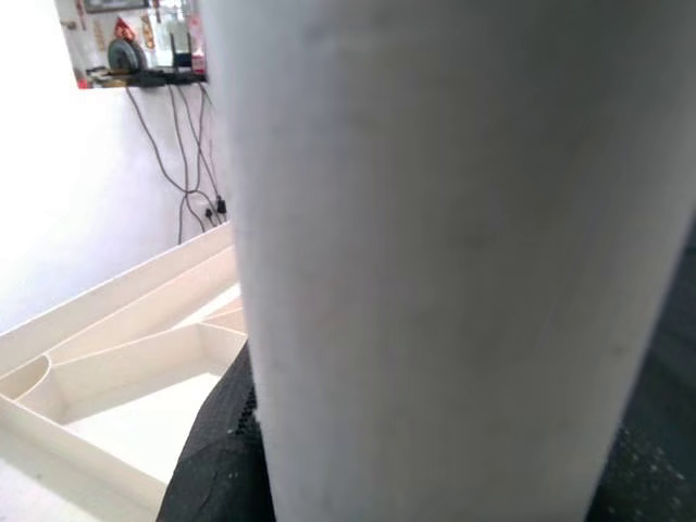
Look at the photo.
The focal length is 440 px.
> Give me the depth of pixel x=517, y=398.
55 mm
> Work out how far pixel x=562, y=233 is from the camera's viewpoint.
48 mm
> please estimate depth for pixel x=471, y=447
58 mm
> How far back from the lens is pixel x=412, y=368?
54 mm
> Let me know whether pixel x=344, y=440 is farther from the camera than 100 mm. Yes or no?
no
